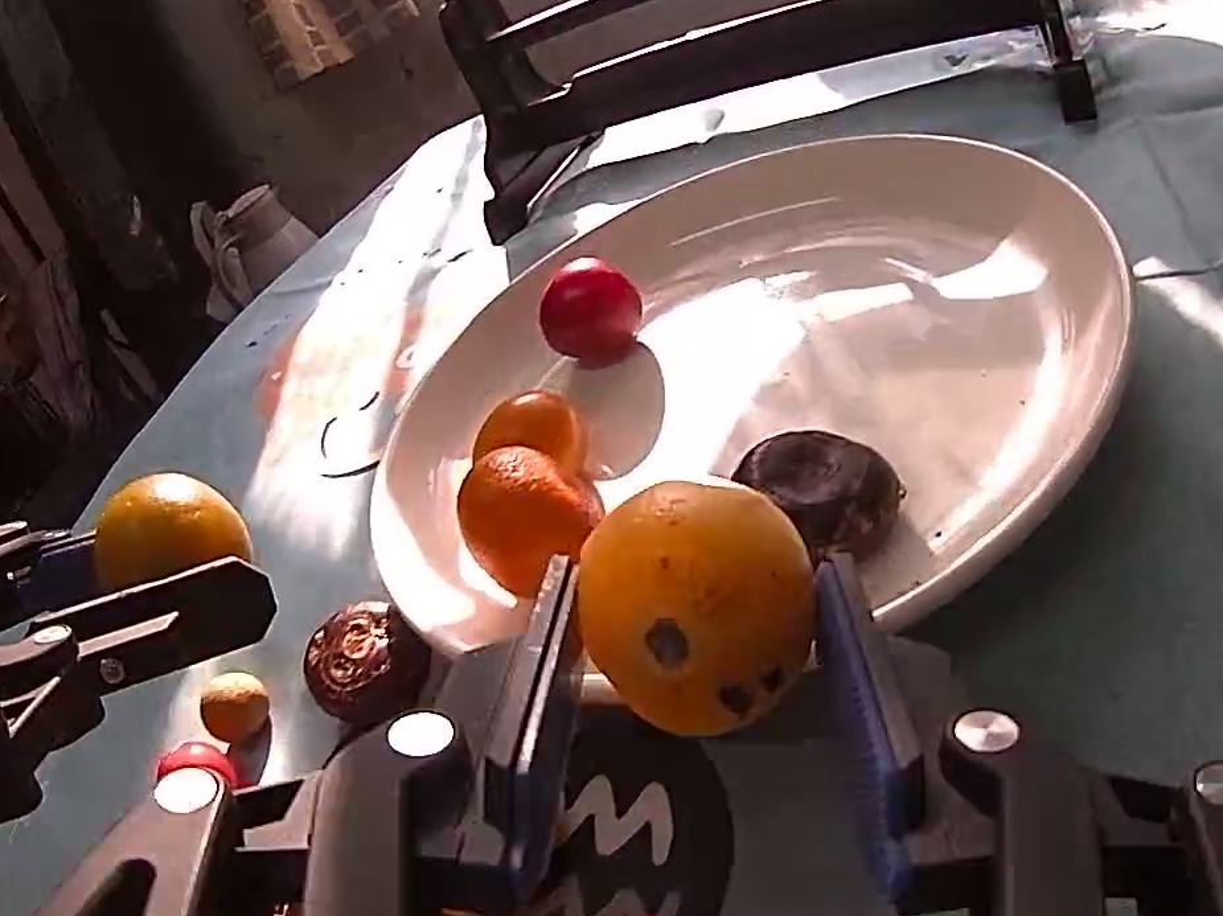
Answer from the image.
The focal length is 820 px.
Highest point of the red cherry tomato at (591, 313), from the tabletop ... 4.2 centimeters
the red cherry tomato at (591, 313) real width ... 4.0 centimeters
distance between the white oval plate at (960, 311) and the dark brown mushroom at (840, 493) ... 10.0 centimeters
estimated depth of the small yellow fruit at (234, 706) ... 23.5 centimeters
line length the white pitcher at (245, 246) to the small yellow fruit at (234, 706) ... 94.1 centimeters
